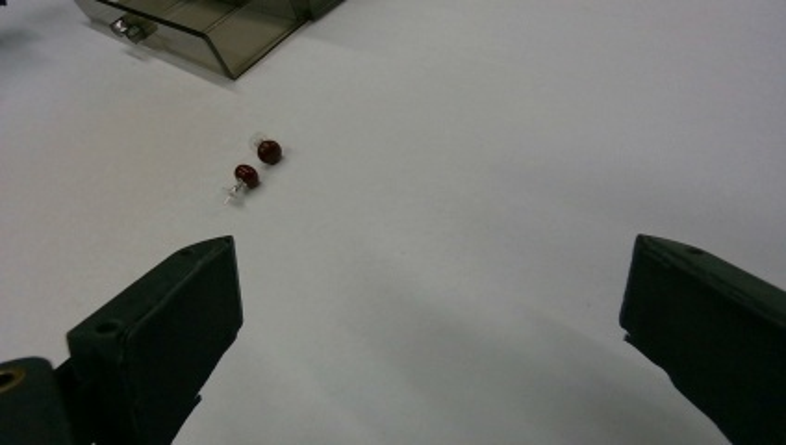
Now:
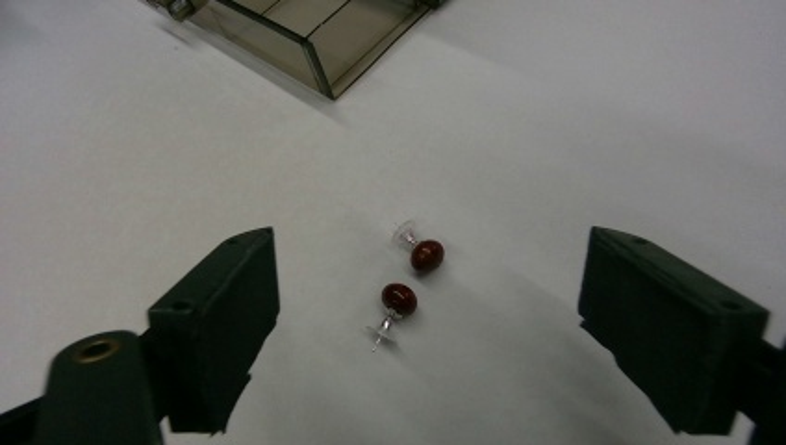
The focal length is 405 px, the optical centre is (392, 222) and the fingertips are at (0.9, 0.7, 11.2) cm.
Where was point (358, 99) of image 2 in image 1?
[252, 78]
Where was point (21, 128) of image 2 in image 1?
[17, 123]
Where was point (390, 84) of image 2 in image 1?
[276, 68]
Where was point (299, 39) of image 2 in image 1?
[199, 34]
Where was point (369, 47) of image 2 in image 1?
[262, 46]
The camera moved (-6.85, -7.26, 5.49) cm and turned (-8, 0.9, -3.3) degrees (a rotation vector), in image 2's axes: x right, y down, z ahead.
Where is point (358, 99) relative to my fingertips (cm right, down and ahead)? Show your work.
Match in image 1: (252, 78)
Lens distortion: small
With the camera's turn undone = (252, 78) rotated by (8, -0.9, 3.3) degrees = (246, 1)
Shift in x = 246 - 358 = -112 px
Pixels from centre = 246 - 392 = -146 px
Depth = (focal length · move right - pixels from centre · move ahead) / shift = (405 · (-6.85) - (-146) · 5.49) / (-112) = (-2774.25 - (-801.54)) / (-112) = -1972.71 / (-112) = 17.6 cm
Right of the camera = (x - centre x) · depth / focal length = (358 - 392) · 17.6 / 405 = -1.5 cm
Down from the camera = (y - centre y) · depth / focal length = (99 - 222) · 17.6 / 405 = -5.3 cm
Offset = (right, down, depth) - fingertips = (-1.5, -5.3, 17.6) - (0.9, 0.7, 11.2) = (-2.4, -6.0, 6.4) cm
Between the fingers? no
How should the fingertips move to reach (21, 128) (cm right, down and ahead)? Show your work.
Match in image 1: (17, 123)
Lens distortion: small
With the camera's turn undone = (17, 123) rotated by (8, -0.9, 3.3) degrees = (-6, 35)
Shift in y = 35 - 128 = -93 px
Pixels from centre = 35 - 222 = -187 px
Depth = (focal length · move down - pixels from centre · move ahead) / shift = (405 · (-7.26) - (-187) · 5.49) / (-93) = (-2940.3 - (-1026.63)) / (-93) = -1913.67 / (-93) = 20.6 cm
Right of the camera ≈ -19.1 cm
Down from the camera ≈ -4.8 cm
Offset = (right, down, depth) - fingertips = (-19.1, -4.8, 20.6) - (0.9, 0.7, 11.2) = (-20.0, -5.5, 9.4) cm
Between the fingers? no
